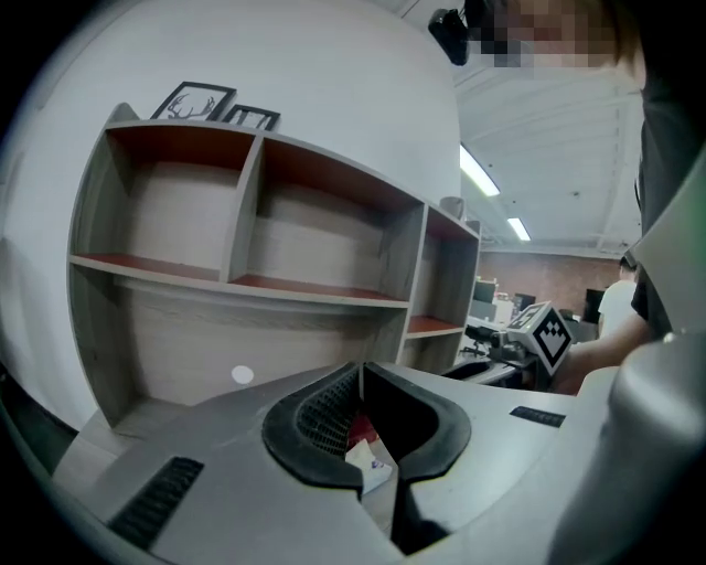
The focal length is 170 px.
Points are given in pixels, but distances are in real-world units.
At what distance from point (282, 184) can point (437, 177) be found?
509 millimetres

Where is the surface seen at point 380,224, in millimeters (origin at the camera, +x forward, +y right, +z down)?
(419, 59, -151)

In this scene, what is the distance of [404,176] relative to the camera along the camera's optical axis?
1.423 ft

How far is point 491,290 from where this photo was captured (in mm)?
2002

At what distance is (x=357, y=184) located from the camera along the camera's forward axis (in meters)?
0.288

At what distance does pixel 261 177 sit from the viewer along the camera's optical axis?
0.796 ft

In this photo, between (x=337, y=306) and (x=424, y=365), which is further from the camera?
(x=424, y=365)

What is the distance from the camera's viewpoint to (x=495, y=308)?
188.3 centimetres

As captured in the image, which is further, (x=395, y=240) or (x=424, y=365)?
(x=424, y=365)

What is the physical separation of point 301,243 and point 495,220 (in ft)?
14.471

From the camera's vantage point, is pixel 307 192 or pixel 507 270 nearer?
pixel 307 192

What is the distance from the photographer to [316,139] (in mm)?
312

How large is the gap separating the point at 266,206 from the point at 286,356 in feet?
1.085

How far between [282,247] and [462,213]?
47.2 cm

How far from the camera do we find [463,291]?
1.494 feet

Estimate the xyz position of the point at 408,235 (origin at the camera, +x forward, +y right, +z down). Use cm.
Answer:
(34.1, 11.0, -10.0)

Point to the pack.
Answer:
(373, 466)

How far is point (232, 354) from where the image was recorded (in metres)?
0.293
